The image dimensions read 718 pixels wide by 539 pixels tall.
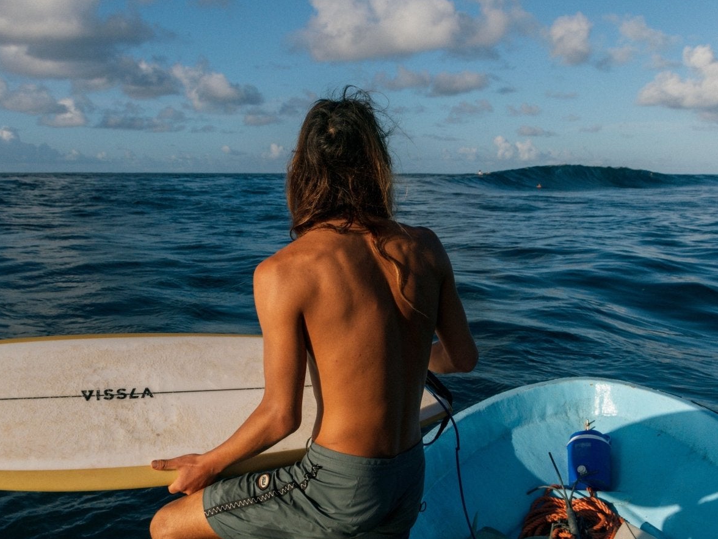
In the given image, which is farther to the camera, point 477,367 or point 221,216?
point 221,216

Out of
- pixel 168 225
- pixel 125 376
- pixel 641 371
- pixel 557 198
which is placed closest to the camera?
pixel 125 376

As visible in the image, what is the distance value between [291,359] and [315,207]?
0.50 metres

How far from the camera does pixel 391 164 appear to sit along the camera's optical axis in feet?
7.56

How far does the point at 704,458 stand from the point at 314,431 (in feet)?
9.94

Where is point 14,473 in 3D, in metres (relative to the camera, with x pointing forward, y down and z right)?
(3.15, 1.01, -1.72)

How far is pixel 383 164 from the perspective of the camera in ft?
7.37

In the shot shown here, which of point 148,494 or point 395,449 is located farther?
point 148,494

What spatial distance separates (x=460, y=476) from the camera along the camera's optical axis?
3924mm

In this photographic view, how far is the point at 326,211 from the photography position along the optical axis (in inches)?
85.3

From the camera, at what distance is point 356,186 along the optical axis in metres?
2.17

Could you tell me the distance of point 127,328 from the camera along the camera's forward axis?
955cm

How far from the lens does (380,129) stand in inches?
91.2

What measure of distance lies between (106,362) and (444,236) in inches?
680

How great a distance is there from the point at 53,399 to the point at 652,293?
11735 millimetres

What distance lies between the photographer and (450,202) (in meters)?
35.8

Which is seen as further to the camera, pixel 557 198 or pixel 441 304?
pixel 557 198

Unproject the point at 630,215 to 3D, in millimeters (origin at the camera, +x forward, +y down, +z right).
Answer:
(30538, -2332, 11877)

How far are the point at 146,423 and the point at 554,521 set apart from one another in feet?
8.15

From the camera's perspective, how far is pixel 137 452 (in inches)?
132

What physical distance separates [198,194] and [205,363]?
126ft

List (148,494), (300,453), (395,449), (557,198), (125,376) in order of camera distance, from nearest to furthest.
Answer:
(395,449) < (300,453) < (125,376) < (148,494) < (557,198)

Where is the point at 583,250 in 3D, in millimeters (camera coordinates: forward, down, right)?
(18491, -491, 6006)
